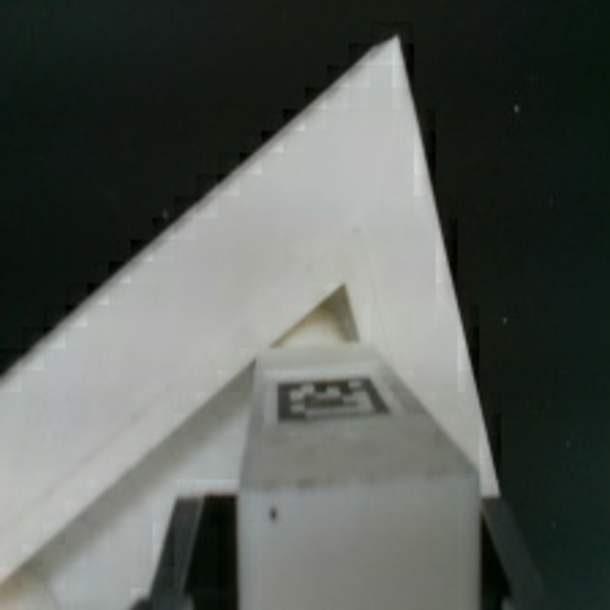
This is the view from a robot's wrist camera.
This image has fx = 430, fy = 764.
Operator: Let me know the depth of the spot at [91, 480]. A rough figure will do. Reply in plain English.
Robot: The spot at [91, 480] sits 12cm from the camera.
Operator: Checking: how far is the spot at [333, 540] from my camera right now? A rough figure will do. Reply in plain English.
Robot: From the viewpoint of this photo, the spot at [333, 540] is 6cm away.
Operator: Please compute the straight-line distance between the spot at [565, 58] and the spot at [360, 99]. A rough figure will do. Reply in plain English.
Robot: The distance separating the spot at [565, 58] and the spot at [360, 99] is roughly 8cm.
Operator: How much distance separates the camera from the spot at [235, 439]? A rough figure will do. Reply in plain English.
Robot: In this image, the depth of the spot at [235, 439] is roughly 16cm.
